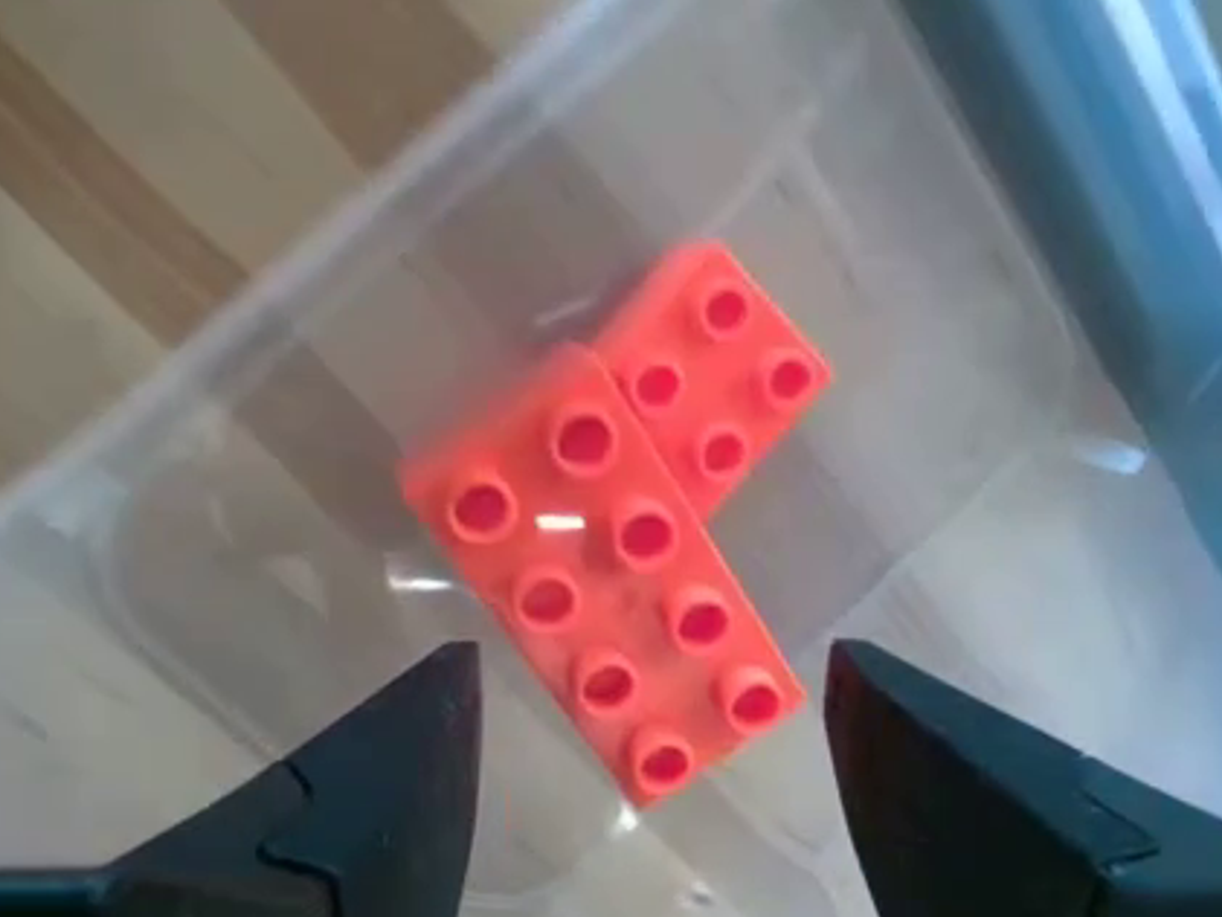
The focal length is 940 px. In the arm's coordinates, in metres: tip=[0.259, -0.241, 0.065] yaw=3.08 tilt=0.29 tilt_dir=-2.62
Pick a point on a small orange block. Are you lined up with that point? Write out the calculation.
Small orange block: at (552, 506)
Spot straight below the gripper: (604, 613)
Error right in the picture ~ -0.007 m
Error up in the picture ~ 0.016 m
Picture right, in the arm's axes = (cos(yaw), sin(yaw)) = (cos(3.08), sin(3.08)) = (-0.998, 0.062)
Picture up, in the arm's axes = (-sin(yaw), cos(yaw)) = (-0.062, -0.998)
Move = error right * picture right + error up * picture up = -0.007 * (-0.998, 0.062) + 0.016 * (-0.062, -0.998) = (0.006, -0.016) m
Target = tip + move = (0.259, -0.241) + (0.006, -0.016) = (0.265, -0.257) m
Distance to move = sqrt(0.006**2 + (-0.016)**2) = 0.017 m
Lined up (within 0.02 m)? 0.017 < 0.02, so yes
